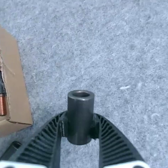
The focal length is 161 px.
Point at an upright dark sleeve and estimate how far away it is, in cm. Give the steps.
Position in the image: (80, 107)
Endpoints: (79, 145), (81, 90)
Size in the image = sqrt((81 - 79)^2 + (145 - 90)^2) = 55 px
Real size: about 4.1 cm
Distance = focal length * real size / size in the image = 161 * 4.1 / 55 = 12.0 cm
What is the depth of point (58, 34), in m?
0.257
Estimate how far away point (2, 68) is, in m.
0.202
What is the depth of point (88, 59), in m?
0.233
